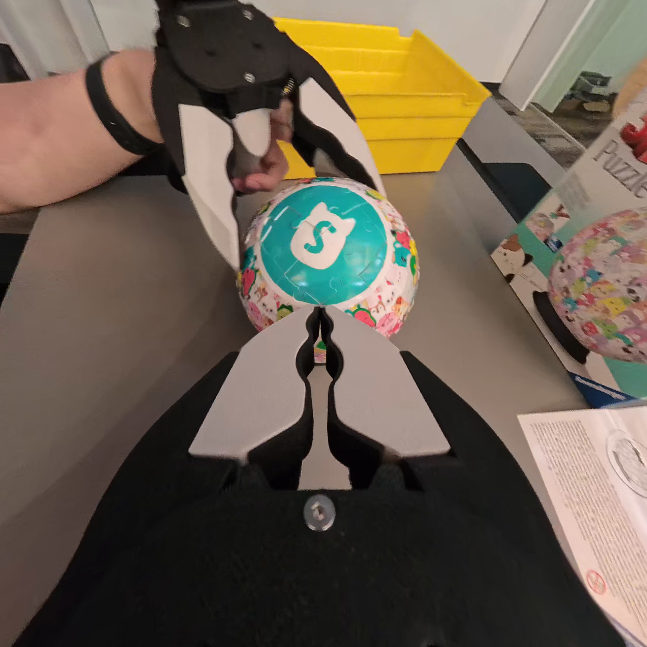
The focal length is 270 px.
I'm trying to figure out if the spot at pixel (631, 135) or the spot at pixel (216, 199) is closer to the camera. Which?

spot at pixel (216, 199)

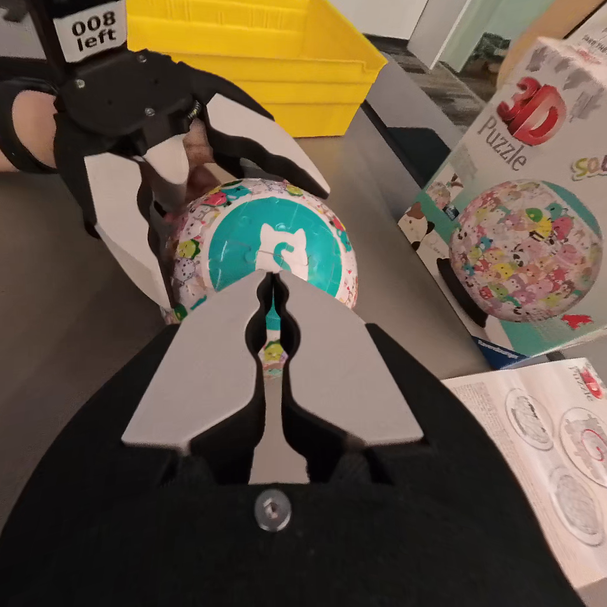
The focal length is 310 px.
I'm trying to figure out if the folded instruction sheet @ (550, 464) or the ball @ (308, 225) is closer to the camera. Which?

ball

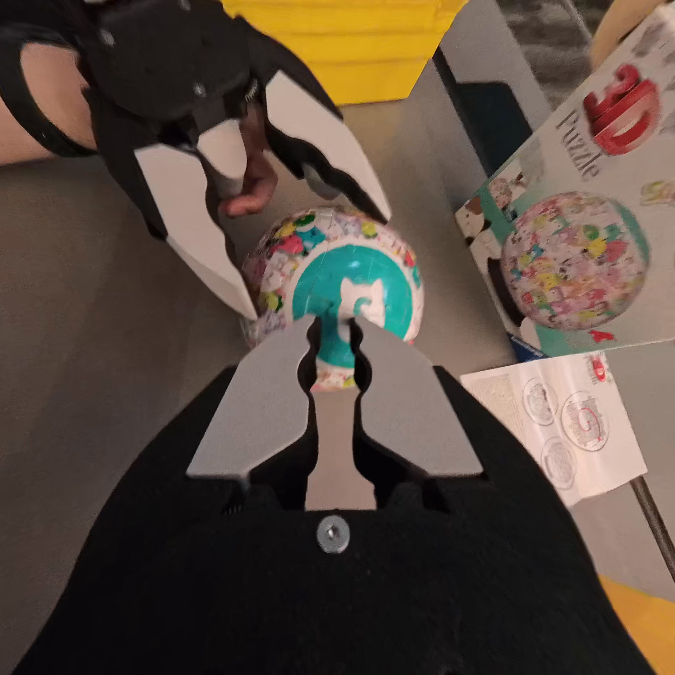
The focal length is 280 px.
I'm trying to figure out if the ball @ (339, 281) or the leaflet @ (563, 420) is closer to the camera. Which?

ball

